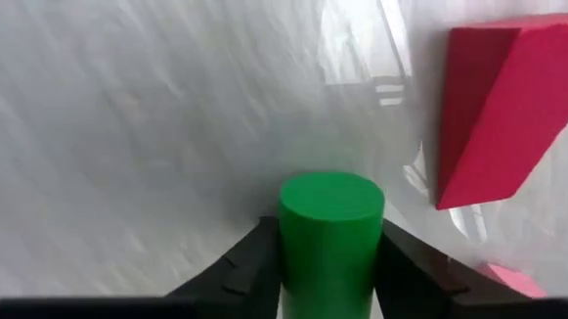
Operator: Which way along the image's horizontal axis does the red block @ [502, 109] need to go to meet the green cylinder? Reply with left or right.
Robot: Left.
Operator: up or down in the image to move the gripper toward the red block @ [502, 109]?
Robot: Up.
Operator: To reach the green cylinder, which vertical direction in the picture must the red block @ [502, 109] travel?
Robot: Down.
